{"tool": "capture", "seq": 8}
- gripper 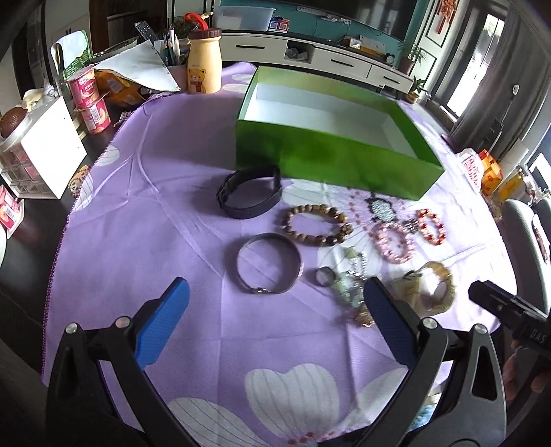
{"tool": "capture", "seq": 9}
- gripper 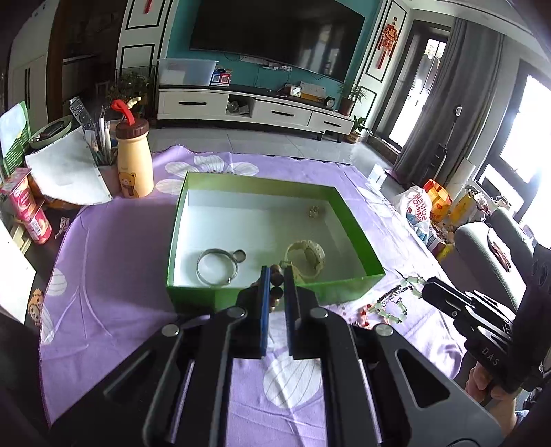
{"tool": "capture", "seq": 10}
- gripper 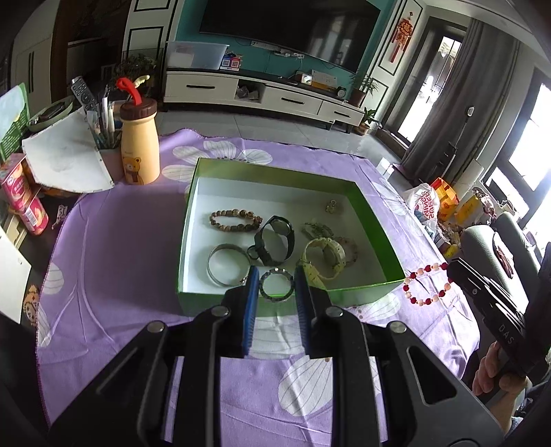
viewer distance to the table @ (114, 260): 8.3 in
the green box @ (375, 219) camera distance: 12.2 in
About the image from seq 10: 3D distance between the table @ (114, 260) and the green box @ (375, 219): 15.1 in
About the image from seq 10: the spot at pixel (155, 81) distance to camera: 50.3 in
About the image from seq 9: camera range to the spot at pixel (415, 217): 42.0 in
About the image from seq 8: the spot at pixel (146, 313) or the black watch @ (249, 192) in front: the spot at pixel (146, 313)
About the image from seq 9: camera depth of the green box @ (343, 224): 14.5 in
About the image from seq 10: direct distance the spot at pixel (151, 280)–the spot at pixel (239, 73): 70.0 in
